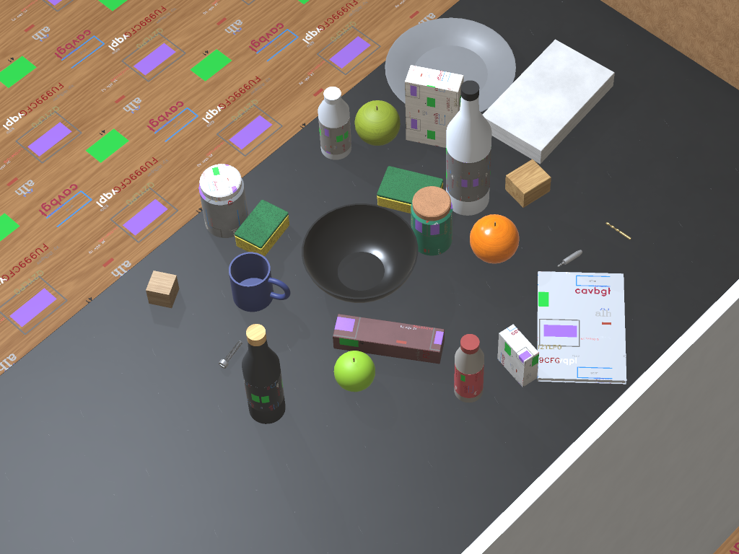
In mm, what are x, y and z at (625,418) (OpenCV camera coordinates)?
(360, 198, 2602)

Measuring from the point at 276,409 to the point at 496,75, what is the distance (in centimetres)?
81.1

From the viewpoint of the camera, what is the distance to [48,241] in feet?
13.503

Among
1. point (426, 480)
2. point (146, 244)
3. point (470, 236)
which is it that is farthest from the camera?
point (146, 244)

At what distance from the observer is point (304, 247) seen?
3.120 m

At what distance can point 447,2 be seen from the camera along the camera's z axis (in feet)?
14.699

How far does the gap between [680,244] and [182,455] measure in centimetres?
92.5

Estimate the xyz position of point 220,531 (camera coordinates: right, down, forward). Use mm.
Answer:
(-233, 398, 2897)

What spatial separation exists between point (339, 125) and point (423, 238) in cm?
26.1

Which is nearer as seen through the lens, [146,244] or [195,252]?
[195,252]

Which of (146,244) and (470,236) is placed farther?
(146,244)

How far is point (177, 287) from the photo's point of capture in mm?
3146

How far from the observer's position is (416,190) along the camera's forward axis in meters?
3.216

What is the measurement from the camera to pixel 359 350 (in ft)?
10.072

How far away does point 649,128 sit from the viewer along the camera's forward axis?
332.1cm

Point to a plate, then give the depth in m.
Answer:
(454, 55), 3.427 m

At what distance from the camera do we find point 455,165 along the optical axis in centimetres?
312.1

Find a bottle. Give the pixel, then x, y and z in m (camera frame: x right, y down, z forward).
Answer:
(334,125), at (-0.061, -0.265, 3.221)

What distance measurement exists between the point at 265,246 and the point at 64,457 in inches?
19.81
